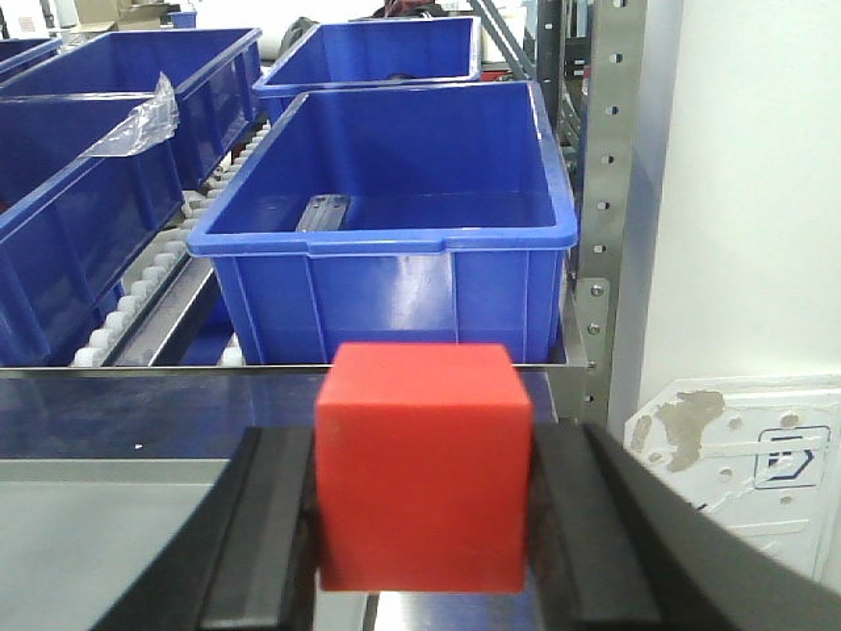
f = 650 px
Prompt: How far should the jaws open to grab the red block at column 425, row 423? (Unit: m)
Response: Just about 0.03 m.

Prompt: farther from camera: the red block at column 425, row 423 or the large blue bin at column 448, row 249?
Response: It's the large blue bin.

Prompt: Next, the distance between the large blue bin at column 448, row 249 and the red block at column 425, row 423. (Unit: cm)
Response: Roughly 47 cm in a straight line.

